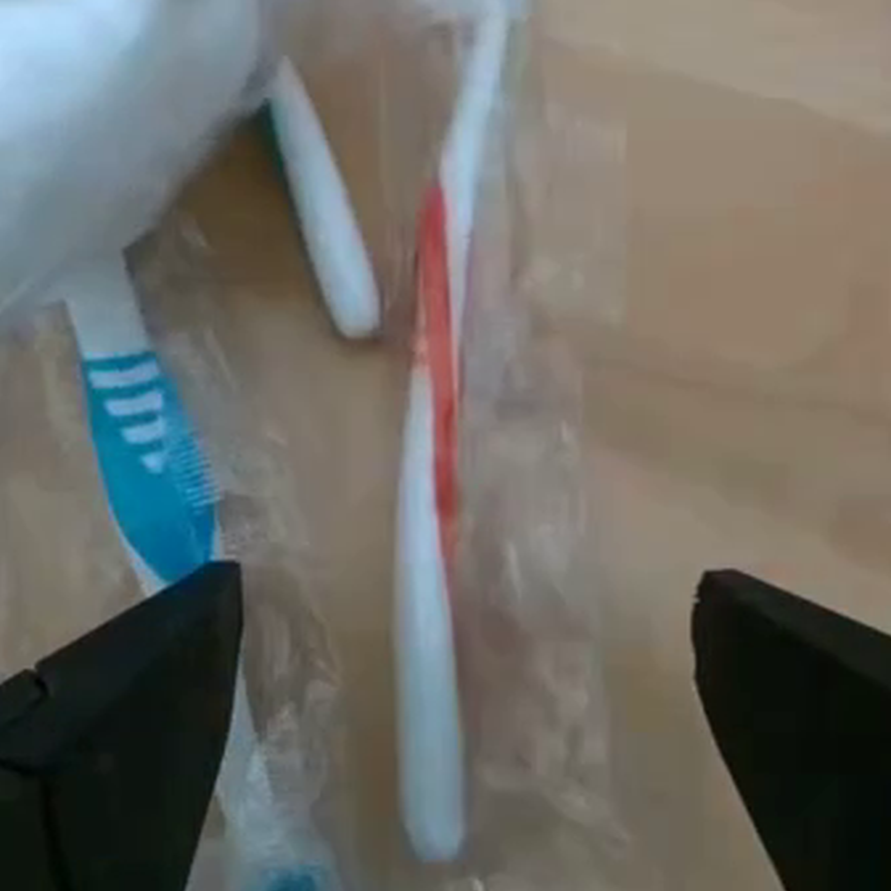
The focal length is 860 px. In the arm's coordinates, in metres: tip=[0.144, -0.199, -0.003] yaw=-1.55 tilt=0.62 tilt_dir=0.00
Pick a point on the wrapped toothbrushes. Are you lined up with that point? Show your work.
Wrapped toothbrushes: at (426, 474)
Where the gripper would land if lowered vertically: (456, 601)
Offset right in the picture: about -0.004 m
Offset up in the picture: about 0.017 m
Picture right, in the arm's axes = (cos(yaw), sin(yaw)) = (cos(-1.55), sin(-1.55)) = (0.021, -1.000)
Picture up, in the arm's axes = (-sin(yaw), cos(yaw)) = (1.000, 0.021)
Move = offset right * picture right + offset up * picture up = -0.004 * (0.021, -1.000) + 0.017 * (1.000, 0.021) = (0.017, 0.004) m
Goal = tip + move = (0.144, -0.199) + (0.017, 0.004) = (0.161, -0.195) m
Length of the move = sqrt(0.017^2 + 0.004^2) = 0.017 m
Lined up (within 0.02 m)? 0.017 < 0.02, so yes
